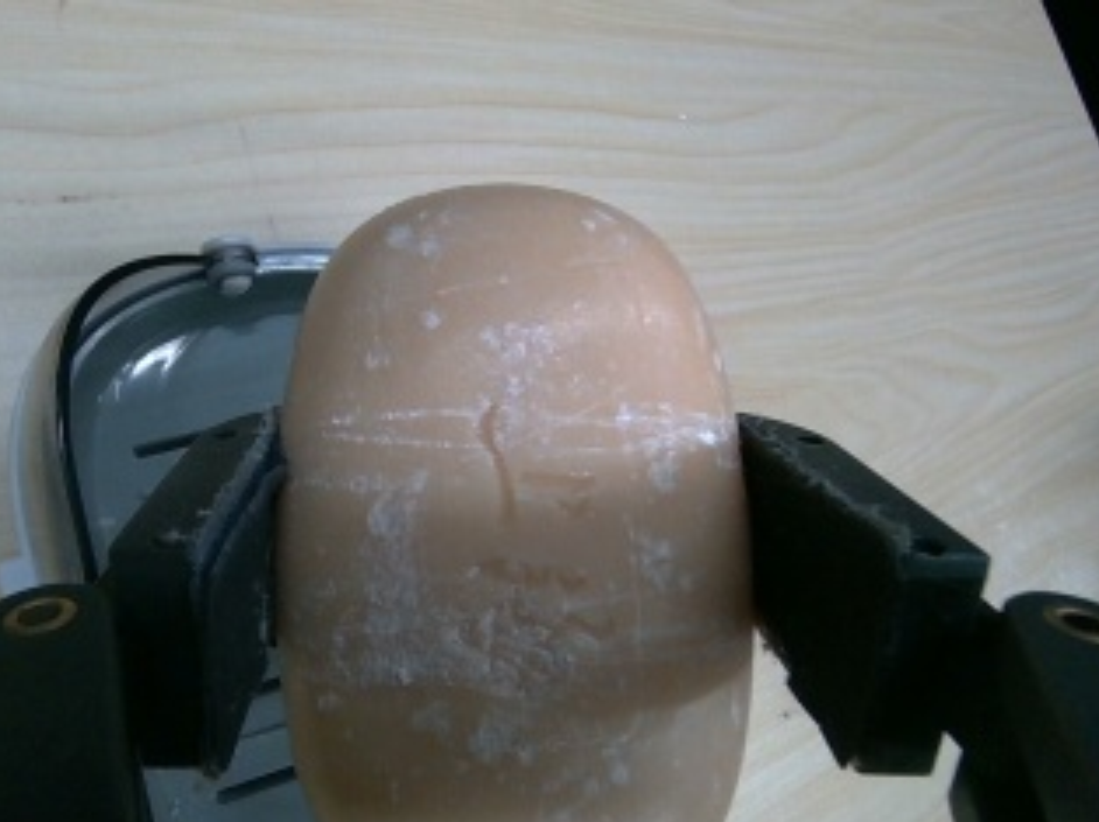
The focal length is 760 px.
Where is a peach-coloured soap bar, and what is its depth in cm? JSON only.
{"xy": [516, 550], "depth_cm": 7.3}
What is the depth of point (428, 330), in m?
0.079
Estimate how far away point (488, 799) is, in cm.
7.3
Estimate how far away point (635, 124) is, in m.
0.272
